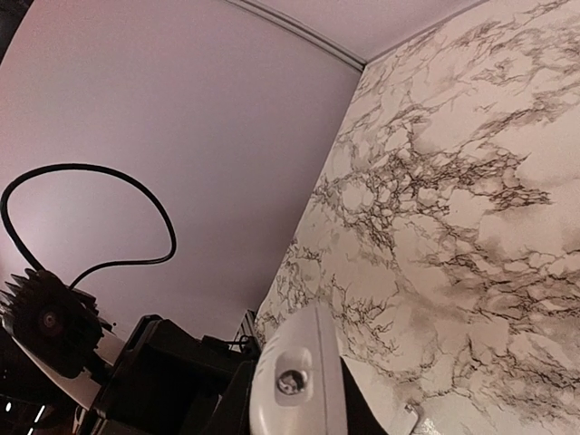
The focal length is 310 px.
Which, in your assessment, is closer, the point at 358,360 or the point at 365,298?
the point at 358,360

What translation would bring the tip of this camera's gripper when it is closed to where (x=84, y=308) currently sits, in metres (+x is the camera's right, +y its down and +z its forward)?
(-0.100, -0.005, 0.034)

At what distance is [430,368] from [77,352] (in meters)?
0.276

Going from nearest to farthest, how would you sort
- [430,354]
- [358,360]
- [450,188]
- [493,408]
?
[493,408] → [430,354] → [450,188] → [358,360]

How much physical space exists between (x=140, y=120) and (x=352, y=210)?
1.729ft

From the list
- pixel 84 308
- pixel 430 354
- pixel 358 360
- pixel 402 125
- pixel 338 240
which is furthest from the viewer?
pixel 338 240

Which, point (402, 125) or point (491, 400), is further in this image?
point (402, 125)

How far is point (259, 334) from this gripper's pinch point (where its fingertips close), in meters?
0.611

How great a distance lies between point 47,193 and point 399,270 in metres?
0.785

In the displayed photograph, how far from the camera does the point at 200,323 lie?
0.771 m

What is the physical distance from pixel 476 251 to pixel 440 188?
100 mm

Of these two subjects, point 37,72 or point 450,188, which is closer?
point 450,188

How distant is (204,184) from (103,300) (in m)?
0.401

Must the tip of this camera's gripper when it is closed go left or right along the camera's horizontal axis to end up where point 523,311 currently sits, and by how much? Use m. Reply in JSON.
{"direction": "right", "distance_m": 0.182}

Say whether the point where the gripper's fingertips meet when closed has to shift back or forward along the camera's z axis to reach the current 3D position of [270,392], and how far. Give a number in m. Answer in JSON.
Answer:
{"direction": "back", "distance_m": 0.041}

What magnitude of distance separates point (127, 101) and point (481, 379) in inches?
32.03

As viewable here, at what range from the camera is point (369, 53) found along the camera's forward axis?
70.7 centimetres

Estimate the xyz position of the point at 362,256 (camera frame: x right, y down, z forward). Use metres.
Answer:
(0.112, 0.058, 0.427)

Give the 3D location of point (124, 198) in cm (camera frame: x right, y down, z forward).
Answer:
(-37.9, -3.9, 68.3)

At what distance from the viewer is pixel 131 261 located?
701 millimetres

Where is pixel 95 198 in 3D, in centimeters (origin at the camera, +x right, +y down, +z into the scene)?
(-45.3, -4.0, 66.4)

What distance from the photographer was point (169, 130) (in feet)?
2.268

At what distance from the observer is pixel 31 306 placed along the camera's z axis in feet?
0.332

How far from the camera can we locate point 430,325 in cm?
26.6

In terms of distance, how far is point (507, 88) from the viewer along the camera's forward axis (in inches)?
10.47

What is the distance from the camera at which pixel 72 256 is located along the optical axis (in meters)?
0.663

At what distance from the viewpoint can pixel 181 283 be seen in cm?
74.4
